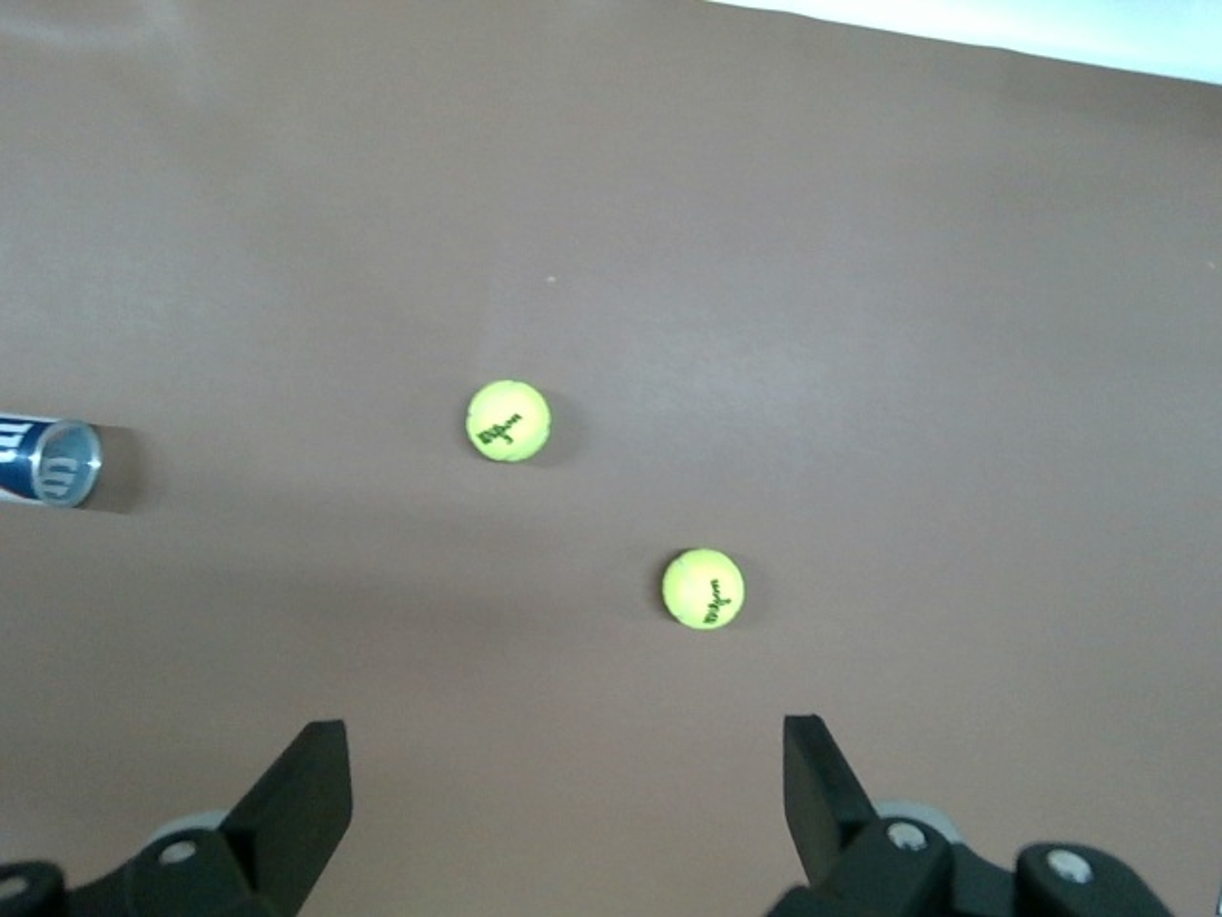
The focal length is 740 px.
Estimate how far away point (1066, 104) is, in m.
0.656
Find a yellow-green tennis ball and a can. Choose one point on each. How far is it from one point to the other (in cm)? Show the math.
Yellow-green tennis ball: at (506, 415), depth ≈ 60.4 cm
Can: at (48, 457), depth ≈ 53.6 cm
Gap across the image ≈ 32.8 cm
Depth gap = 60.4 - 53.6 = 6.8 cm
Straight-line distance = √(gap across the image² + depth gap²) = √(32.8² + 6.8²) = 33.5 cm
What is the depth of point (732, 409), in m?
0.665
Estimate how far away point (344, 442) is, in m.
0.659
